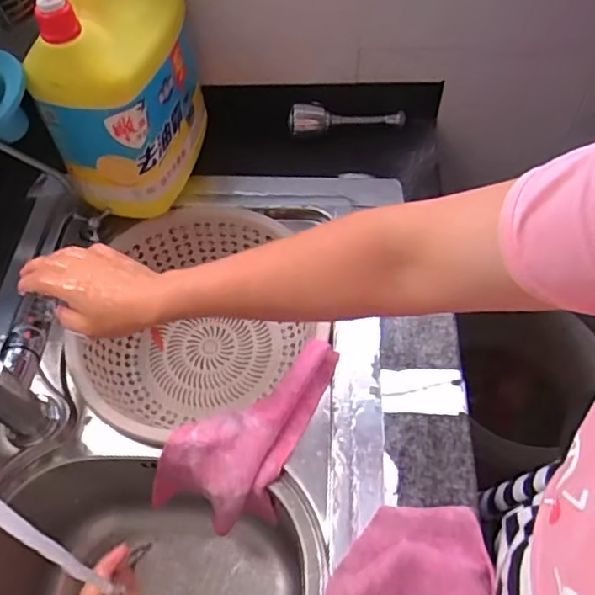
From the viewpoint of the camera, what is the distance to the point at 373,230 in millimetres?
398

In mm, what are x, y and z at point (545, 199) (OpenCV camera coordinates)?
(126, -50, 303)

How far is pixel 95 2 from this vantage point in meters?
0.543

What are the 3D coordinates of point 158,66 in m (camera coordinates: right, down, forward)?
(-0.146, -0.242, 0.593)

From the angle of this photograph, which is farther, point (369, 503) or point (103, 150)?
point (103, 150)

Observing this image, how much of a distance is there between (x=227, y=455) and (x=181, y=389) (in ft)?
0.544

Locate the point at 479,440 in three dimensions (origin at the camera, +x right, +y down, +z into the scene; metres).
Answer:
(0.304, 0.238, 1.029)

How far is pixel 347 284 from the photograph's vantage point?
0.418m

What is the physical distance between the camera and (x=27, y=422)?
577mm

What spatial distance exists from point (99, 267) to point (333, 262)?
8.72 inches

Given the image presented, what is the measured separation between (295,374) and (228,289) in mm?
185

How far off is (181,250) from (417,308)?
0.439 meters

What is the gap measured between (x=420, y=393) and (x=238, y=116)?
1.424 ft

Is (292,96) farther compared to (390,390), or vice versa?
(292,96)

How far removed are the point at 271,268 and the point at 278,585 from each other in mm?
436

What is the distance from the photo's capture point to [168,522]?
2.316ft

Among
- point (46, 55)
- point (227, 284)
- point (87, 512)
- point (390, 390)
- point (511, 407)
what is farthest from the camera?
point (511, 407)

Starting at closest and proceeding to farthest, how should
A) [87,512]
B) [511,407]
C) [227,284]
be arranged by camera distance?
[227,284] < [87,512] < [511,407]

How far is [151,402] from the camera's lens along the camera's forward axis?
2.352 feet

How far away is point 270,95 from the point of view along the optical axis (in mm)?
780

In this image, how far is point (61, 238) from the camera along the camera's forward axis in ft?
2.427

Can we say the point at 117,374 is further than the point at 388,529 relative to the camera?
Yes

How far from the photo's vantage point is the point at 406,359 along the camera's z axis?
63.9 cm
